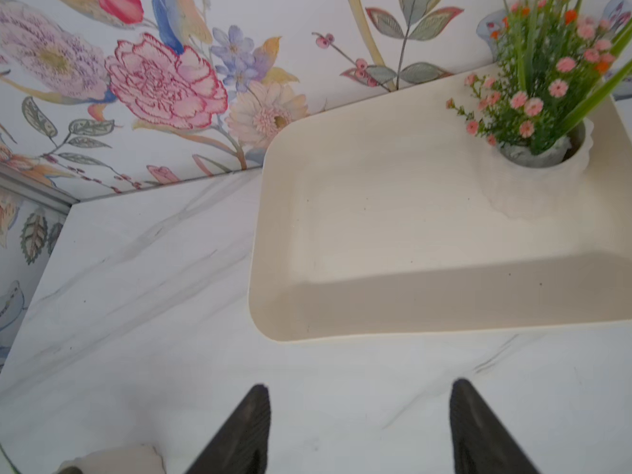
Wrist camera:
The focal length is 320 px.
Report the depth value at the surface at (401,342).
1. 16.2 centimetres
2. 7.9 centimetres
3. 68.0 centimetres
4. 33.2 centimetres
=> 4. 33.2 centimetres
How far back from the lens is the surface at (345,13)?
1. 19.0 centimetres
2. 29.7 centimetres
=> 2. 29.7 centimetres
How far back from the lens is the surface at (7,257)?
1. 101.9 centimetres
2. 66.0 centimetres
3. 157.3 centimetres
4. 42.8 centimetres
=> 2. 66.0 centimetres
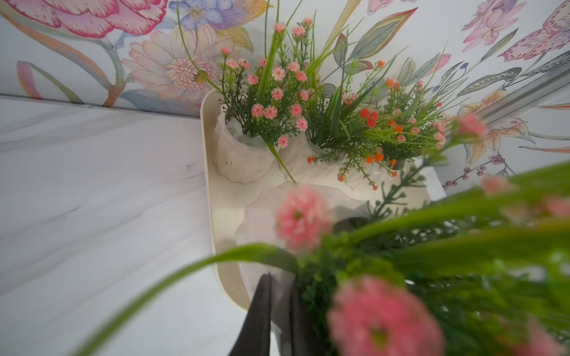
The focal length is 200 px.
Report the depth value at the surface at (310,11).
1. 11.5 centimetres
2. 6.0 centimetres
3. 3.2 centimetres
4. 21.8 centimetres
=> 4. 21.8 centimetres
How far back from the lens is the surface at (400,65)?
1. 60.5 centimetres
2. 30.8 centimetres
=> 2. 30.8 centimetres
How far back from the lens is the surface at (95,337)?
1. 8.5 centimetres
2. 40.1 centimetres
3. 87.4 centimetres
4. 18.4 centimetres
=> 4. 18.4 centimetres
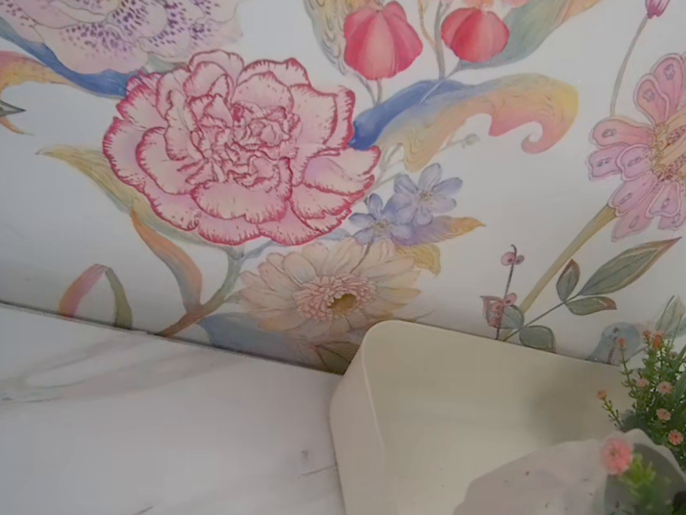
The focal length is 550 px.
Report the depth value at the surface at (614,44).
1. 32.8 centimetres
2. 91.5 centimetres
3. 54.8 centimetres
=> 1. 32.8 centimetres
How far back from the lens is the surface at (211,418)?
1. 16.9 centimetres
2. 38.6 centimetres
3. 58.3 centimetres
4. 25.6 centimetres
=> 2. 38.6 centimetres
How far back from the lens is the surface at (458,211)?
1. 39.1 centimetres
2. 27.2 centimetres
=> 1. 39.1 centimetres
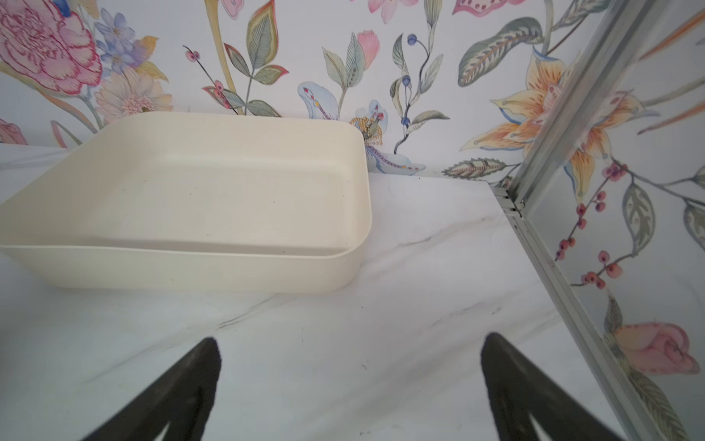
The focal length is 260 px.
Report the depth value at the surface at (608,326).
1. 32.6 centimetres
2. 145.9 centimetres
3. 68.9 centimetres
4. 308.9 centimetres
=> 1. 32.6 centimetres
How far back from the lens is the surface at (357,119)?
1. 109.9 centimetres
2. 40.5 centimetres
3. 66.7 centimetres
=> 2. 40.5 centimetres
How far back from the lens is the surface at (214,125)?
1. 77.1 centimetres
2. 20.4 centimetres
3. 150.1 centimetres
4. 39.6 centimetres
=> 4. 39.6 centimetres
